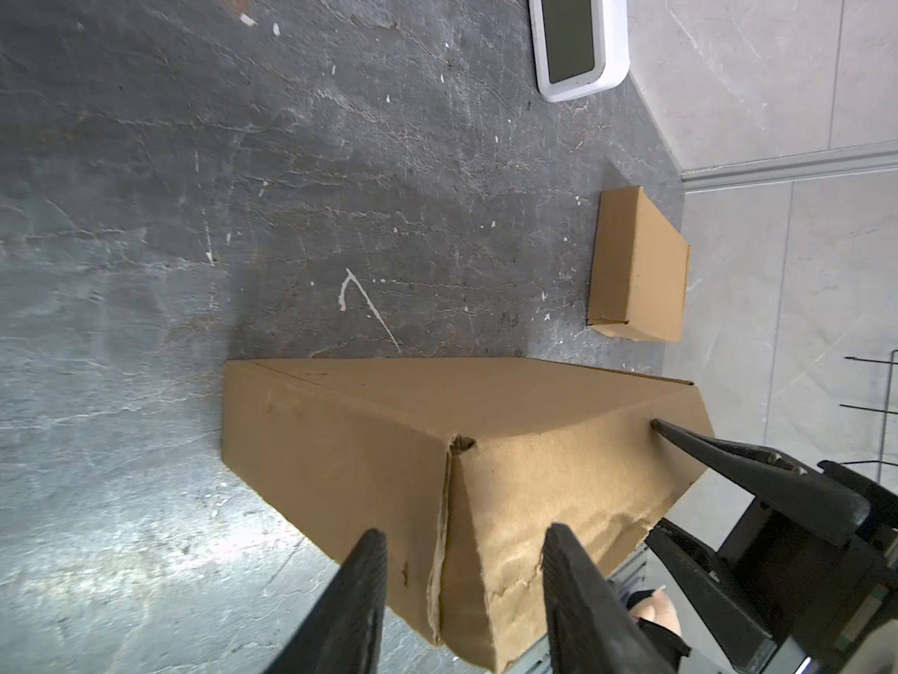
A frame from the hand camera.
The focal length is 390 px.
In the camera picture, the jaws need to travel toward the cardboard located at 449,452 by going up.
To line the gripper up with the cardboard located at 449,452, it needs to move 0.3 cm to the left.
